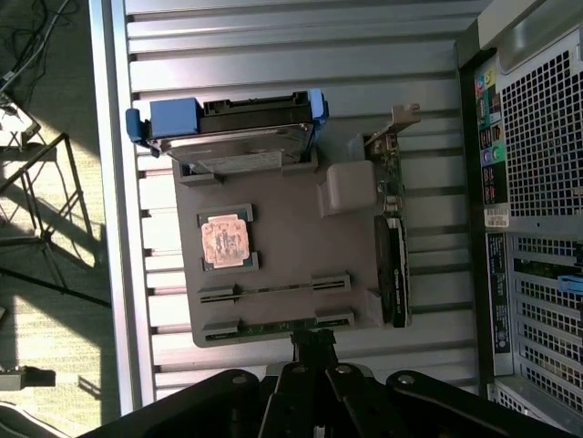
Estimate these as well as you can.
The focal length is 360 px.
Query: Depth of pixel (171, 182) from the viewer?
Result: about 36.2 centimeters
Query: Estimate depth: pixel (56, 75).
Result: about 118.6 centimeters
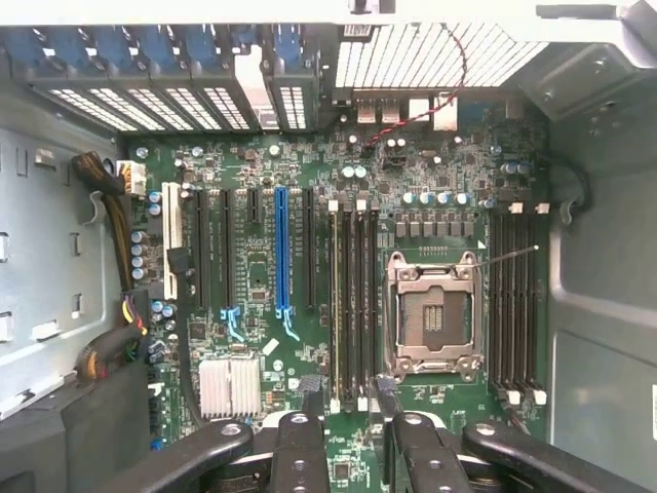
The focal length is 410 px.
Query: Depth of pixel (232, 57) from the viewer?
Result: about 19.8 centimeters
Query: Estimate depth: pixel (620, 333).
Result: about 24.4 centimeters
